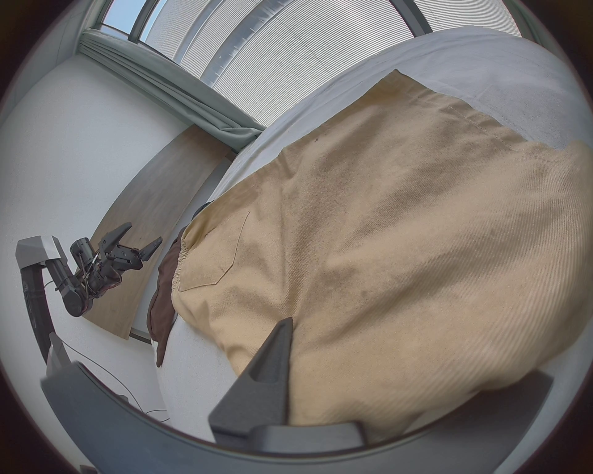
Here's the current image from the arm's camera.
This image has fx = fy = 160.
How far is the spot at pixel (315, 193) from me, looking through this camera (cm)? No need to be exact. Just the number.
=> 17
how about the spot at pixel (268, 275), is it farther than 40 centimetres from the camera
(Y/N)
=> N.
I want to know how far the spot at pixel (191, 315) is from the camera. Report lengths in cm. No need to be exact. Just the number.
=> 22
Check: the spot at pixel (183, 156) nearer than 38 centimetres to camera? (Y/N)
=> N.
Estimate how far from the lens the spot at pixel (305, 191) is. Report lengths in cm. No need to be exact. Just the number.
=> 17
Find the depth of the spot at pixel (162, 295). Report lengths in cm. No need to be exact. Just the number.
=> 34
